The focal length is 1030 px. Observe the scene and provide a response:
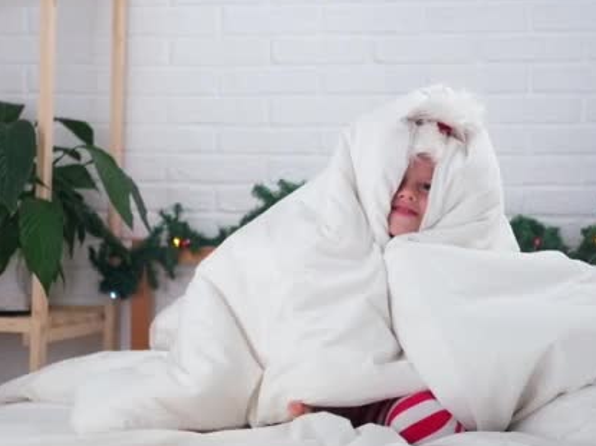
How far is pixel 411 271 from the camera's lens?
1850 millimetres

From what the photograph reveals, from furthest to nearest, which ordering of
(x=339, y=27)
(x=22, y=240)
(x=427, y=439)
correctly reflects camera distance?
(x=339, y=27) > (x=22, y=240) > (x=427, y=439)

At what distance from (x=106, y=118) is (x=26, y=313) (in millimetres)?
666

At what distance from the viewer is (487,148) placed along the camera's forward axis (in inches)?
79.9

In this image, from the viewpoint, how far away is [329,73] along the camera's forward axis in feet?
9.64

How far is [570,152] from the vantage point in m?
2.83

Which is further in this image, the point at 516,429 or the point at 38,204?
the point at 38,204

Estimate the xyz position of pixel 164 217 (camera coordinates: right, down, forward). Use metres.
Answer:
(-0.38, -0.02, 2.95)

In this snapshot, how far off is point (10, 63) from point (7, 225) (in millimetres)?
705

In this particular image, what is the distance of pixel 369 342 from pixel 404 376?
9 centimetres

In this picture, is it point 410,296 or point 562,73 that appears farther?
point 562,73

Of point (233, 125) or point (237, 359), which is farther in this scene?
point (233, 125)

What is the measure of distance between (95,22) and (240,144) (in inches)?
23.0

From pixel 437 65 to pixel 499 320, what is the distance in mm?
1273

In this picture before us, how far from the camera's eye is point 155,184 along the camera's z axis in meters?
3.03

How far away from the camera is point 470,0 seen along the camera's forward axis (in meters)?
2.87

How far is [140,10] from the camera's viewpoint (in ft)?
9.99

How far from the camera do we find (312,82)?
2.95m

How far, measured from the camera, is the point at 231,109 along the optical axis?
2994mm

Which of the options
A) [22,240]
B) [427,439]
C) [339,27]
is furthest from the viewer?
[339,27]

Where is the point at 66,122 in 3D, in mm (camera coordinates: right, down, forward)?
(-651, -283, 2906)

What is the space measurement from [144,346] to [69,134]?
26.7 inches

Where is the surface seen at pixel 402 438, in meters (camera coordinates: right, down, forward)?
(0.17, 0.35, 1.68)
